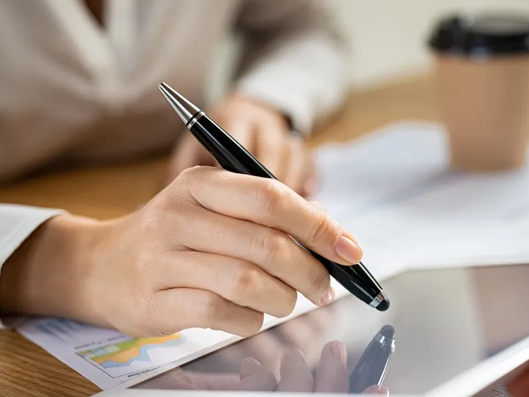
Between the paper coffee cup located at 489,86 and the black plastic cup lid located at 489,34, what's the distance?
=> It comes to 0.033 m.
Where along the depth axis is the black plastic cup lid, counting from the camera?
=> I'd estimate 0.800 m.
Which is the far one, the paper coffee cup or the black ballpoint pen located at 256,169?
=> Probably the paper coffee cup.
